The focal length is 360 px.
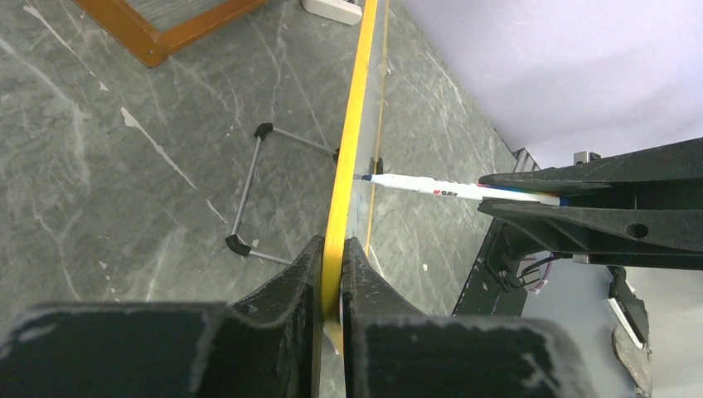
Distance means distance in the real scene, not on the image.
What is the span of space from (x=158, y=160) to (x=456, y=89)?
23.21 inches

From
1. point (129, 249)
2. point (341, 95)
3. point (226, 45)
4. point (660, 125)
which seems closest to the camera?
point (129, 249)

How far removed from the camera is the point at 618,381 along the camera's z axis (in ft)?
2.319

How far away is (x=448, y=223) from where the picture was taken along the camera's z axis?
55.5 cm

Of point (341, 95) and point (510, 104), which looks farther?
point (510, 104)

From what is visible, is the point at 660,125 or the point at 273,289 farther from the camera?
the point at 660,125

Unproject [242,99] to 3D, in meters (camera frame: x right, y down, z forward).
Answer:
(-0.124, -0.116, 0.409)

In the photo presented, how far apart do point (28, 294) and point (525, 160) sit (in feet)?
2.774

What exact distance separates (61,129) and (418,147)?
1.485 ft

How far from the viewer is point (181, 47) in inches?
14.42

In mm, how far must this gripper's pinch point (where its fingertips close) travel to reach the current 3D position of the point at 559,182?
142

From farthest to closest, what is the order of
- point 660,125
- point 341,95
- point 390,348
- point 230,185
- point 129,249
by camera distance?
point 660,125
point 341,95
point 230,185
point 129,249
point 390,348

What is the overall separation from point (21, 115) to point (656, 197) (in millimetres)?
448

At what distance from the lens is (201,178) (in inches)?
13.73

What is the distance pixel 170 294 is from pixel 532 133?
77.7 cm

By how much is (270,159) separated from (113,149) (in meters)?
0.150

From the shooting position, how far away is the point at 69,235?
0.891 ft

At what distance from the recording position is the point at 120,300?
277 mm

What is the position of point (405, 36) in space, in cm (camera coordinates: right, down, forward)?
(10.6, -31.6, 68.1)

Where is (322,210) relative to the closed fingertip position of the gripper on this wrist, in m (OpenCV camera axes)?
(-0.027, -0.007, 0.273)

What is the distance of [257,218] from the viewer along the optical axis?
1.210ft

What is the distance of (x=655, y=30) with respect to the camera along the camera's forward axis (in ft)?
1.936

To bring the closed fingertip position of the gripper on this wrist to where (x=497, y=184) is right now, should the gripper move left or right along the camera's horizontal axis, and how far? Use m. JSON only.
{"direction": "right", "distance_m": 0.096}

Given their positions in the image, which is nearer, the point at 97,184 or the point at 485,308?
the point at 97,184

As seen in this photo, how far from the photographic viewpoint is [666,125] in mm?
654

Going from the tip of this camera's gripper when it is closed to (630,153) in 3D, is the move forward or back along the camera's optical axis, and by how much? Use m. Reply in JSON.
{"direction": "forward", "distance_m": 0.048}

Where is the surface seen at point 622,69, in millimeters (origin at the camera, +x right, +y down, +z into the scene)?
(494, -240, 642)
